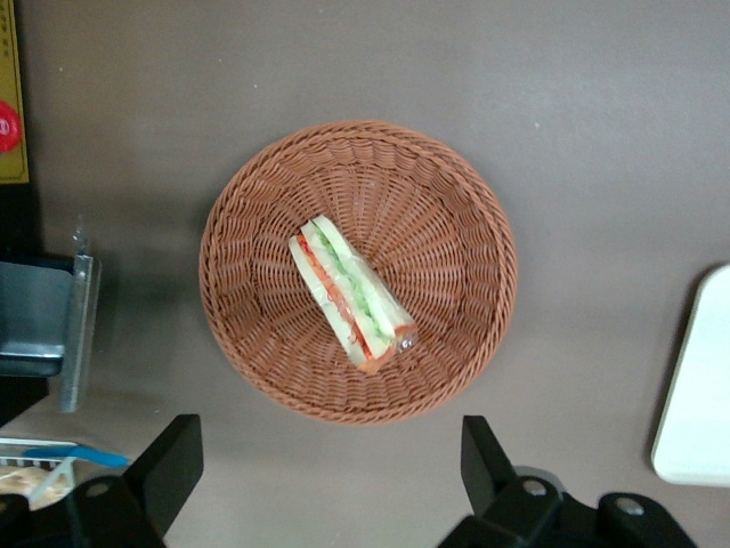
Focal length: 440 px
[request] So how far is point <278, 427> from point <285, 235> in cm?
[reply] Around 23.3 cm, point to point.
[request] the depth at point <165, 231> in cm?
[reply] Roughly 45.3 cm from the viewpoint.
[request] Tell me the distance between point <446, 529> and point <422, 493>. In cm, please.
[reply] My estimate is 6.3 cm.
